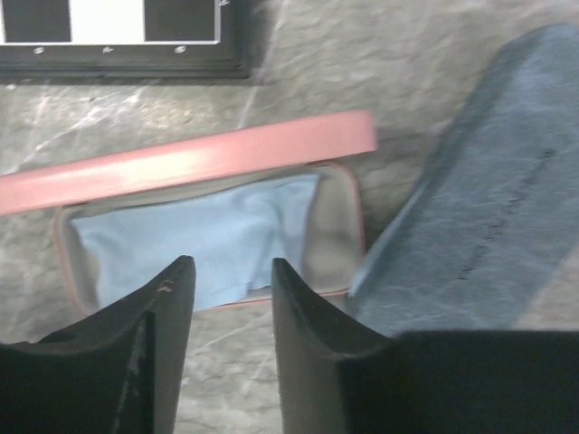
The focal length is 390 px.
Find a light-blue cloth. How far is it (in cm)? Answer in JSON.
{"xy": [237, 228], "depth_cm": 21.3}
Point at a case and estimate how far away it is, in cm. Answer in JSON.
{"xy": [175, 172], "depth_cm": 13.2}
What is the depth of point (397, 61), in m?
0.195
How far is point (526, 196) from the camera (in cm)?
16.9
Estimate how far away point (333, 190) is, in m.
0.211
